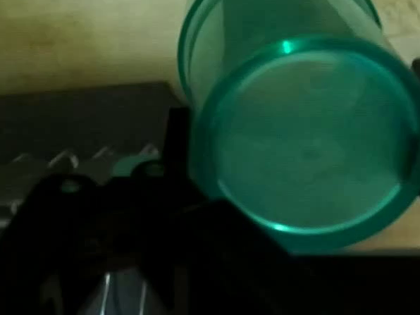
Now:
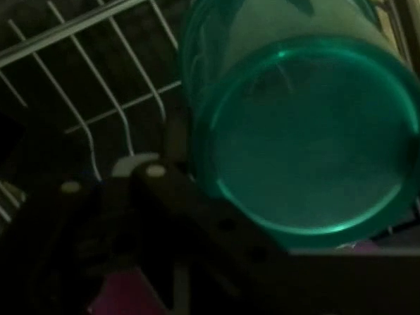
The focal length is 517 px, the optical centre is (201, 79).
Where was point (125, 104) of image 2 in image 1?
hidden
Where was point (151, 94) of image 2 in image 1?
hidden
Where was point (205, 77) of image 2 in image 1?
moved
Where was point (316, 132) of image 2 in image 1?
moved
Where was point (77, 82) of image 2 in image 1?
hidden
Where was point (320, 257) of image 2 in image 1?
on the gripper
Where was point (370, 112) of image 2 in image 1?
moved
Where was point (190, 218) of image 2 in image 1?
on the gripper
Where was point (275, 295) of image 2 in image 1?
on the gripper
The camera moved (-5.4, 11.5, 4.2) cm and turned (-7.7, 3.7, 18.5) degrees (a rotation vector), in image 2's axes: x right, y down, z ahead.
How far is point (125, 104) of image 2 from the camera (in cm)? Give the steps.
In image 1: hidden, so can't triangulate
Depth ≈ 39.1 cm
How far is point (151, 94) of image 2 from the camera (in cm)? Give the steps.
In image 1: hidden, so can't triangulate
Depth ≈ 38.9 cm
